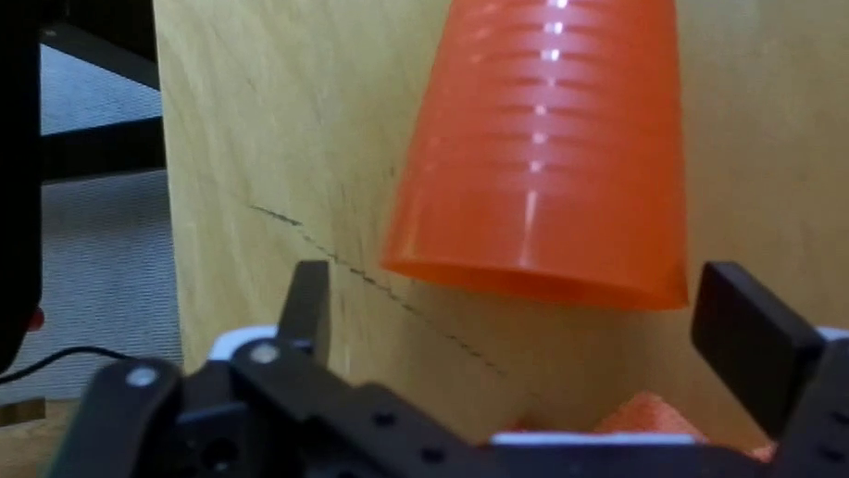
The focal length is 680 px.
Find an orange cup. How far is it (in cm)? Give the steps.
Pixel: (540, 116)
Edge pixels: (423, 96), (681, 136)
Apparent size = sqrt((681 - 423)^2 + (136 - 96)^2) = 261 px
Actual size ≈ 6.2 cm
Depth = focal length * actual size / apparent size = 680 * 6.2 / 261 = 16.2 cm
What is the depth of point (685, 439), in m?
0.100
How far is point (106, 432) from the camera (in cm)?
9.5
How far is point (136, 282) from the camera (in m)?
1.199
